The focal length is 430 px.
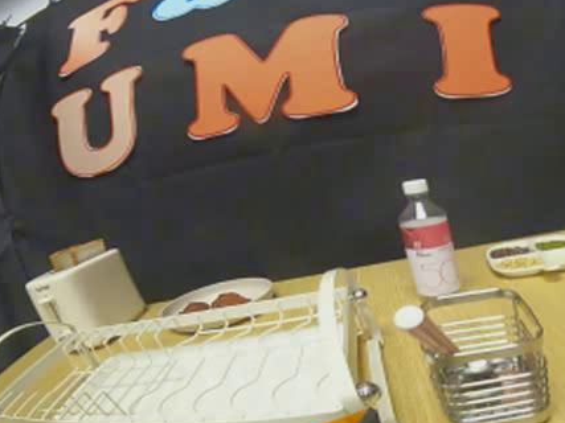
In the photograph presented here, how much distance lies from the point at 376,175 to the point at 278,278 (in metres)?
0.305

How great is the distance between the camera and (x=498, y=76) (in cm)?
73.3

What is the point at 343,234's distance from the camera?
835 millimetres

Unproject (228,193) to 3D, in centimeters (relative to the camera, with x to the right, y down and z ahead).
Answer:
(-11.2, -4.2, 87.5)

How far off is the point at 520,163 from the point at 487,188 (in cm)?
8.9

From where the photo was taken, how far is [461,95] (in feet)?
2.477

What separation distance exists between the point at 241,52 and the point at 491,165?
567mm

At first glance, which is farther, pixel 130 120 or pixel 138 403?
pixel 130 120

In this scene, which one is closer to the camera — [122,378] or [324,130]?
[122,378]

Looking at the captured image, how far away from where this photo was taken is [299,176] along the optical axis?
2.751 ft

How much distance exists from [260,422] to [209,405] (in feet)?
0.465

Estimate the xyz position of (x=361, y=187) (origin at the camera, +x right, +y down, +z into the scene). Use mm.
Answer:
(149, -53, 816)

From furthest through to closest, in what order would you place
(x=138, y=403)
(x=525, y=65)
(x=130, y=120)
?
(x=130, y=120)
(x=525, y=65)
(x=138, y=403)

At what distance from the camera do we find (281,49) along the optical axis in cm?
81.4

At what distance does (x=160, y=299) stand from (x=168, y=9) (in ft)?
2.371

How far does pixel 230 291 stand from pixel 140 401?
41.4 centimetres

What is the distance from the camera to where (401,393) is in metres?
0.320

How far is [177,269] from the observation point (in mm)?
926

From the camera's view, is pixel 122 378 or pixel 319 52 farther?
pixel 319 52

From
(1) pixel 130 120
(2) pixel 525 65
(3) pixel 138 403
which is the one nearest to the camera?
(3) pixel 138 403

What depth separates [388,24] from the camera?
2.512 feet

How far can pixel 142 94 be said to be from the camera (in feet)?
2.916

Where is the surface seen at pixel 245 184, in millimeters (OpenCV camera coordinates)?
(-76, -61, 864)
